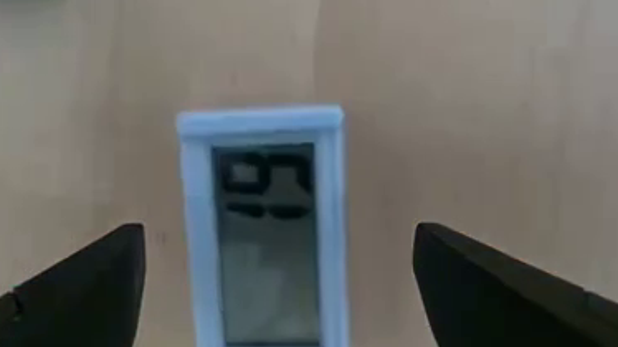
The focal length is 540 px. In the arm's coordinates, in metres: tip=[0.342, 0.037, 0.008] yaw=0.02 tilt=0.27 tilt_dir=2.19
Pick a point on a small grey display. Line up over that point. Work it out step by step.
Small grey display: at (263, 245)
Where the gripper would land: (292, 230)
Error right in the image ≈ -0.006 m
Error up in the image ≈ -0.004 m
Image right, in the arm's axes = (cos(yaw), sin(yaw)) = (cos(0.02), sin(0.02)) = (1.000, 0.020)
Image up, in the arm's axes = (-sin(yaw), cos(yaw)) = (-0.020, 1.000)
Move = error right × image right + error up × image up = -0.006 × (1.000, 0.020) + (-0.004) × (-0.020, 1.000) = (-0.006, -0.004) m
Goal = tip + move = (0.342, 0.037) + (-0.006, -0.004) = (0.336, 0.033) m
Distance to move = √((-0.006)² + (-0.004)²) = 0.007 m
Lined up already (within 0.02 m)? 0.007 < 0.02, so yes
